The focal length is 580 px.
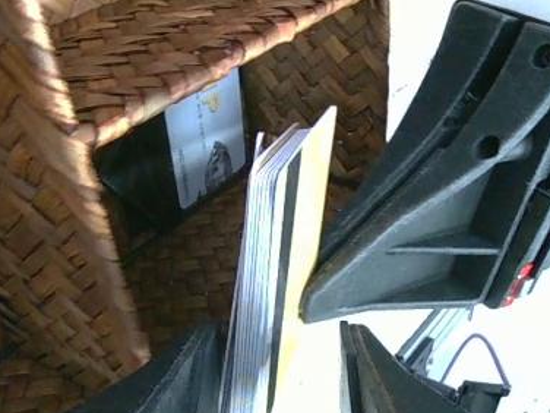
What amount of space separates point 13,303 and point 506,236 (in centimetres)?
17.1

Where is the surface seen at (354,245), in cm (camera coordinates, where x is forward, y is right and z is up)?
(18.5, 2.6, -1.3)

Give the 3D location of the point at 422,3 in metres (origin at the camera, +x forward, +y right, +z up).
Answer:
(0.459, 0.116, 0.158)

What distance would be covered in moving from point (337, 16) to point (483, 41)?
0.07 meters

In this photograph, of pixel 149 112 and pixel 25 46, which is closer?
pixel 25 46

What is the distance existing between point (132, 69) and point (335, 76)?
0.12 m

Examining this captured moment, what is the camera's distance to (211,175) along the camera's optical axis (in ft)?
0.91

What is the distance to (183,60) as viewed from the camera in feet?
0.52

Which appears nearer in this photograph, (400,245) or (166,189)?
(400,245)

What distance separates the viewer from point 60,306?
16.5 centimetres

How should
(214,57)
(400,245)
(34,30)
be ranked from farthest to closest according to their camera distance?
(400,245) > (214,57) > (34,30)

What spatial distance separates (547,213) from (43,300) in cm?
16.9

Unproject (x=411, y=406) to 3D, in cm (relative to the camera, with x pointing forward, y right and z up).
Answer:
(8.5, 2.1, -3.1)

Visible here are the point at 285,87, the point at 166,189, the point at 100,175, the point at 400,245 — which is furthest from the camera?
the point at 285,87

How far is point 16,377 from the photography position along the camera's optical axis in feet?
0.64

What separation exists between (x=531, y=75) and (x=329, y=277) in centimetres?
9.1

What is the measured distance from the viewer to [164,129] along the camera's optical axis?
0.24 m

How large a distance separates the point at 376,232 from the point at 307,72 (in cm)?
10.3

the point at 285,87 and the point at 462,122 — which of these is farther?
the point at 285,87

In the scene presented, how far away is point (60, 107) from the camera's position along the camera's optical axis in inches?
4.51

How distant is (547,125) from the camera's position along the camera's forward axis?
188 mm

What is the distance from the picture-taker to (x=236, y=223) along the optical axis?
0.862ft

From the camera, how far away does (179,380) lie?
0.10 m
